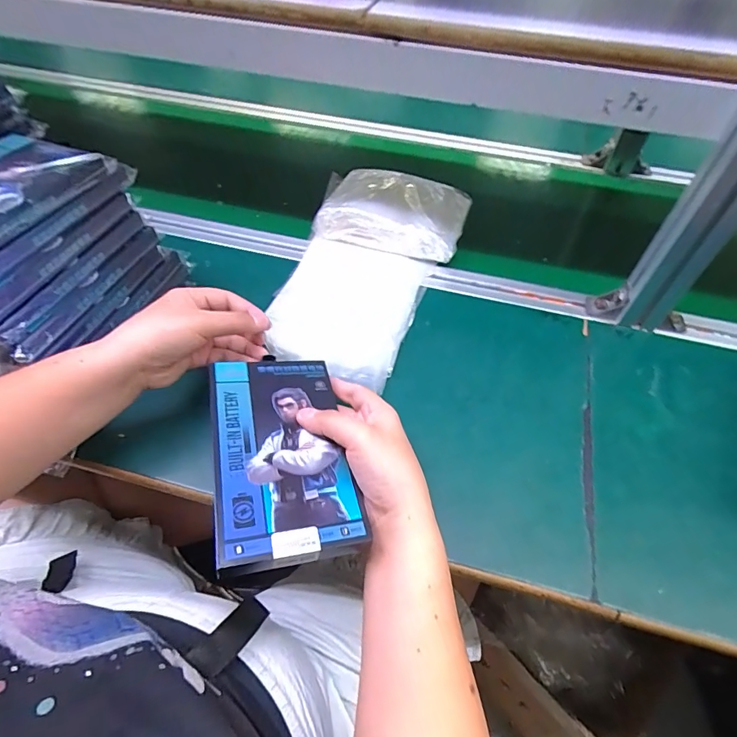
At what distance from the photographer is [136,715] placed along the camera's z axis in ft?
0.541

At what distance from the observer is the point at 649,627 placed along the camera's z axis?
0.942ft

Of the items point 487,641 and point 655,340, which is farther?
point 487,641

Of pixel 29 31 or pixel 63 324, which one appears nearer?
pixel 63 324

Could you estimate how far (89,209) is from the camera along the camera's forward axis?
14.68 inches

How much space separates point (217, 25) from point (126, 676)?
49.9cm

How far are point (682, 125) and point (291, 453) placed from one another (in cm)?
40.7

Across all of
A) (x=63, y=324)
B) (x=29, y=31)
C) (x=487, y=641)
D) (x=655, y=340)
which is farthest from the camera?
(x=487, y=641)

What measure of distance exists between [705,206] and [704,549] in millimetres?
279

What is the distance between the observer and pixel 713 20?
1.696 ft

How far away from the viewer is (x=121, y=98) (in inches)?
33.84

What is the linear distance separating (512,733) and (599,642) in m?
0.338

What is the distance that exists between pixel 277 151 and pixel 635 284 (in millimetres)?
651

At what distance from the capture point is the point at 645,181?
651mm

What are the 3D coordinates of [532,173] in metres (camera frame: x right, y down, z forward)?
(0.266, -0.313, 0.684)

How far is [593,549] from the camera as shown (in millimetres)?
319

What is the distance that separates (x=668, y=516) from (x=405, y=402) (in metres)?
0.238

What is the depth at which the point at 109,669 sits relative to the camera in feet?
0.591

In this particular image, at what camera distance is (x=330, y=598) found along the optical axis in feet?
1.422

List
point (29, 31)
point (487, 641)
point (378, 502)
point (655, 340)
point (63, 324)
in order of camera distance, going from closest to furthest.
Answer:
point (378, 502), point (63, 324), point (655, 340), point (29, 31), point (487, 641)

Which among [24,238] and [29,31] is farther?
[29,31]

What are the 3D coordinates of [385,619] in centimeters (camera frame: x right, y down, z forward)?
(1.1, 15.7, 25.9)

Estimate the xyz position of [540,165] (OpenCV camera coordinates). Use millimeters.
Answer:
(278, -325, 685)
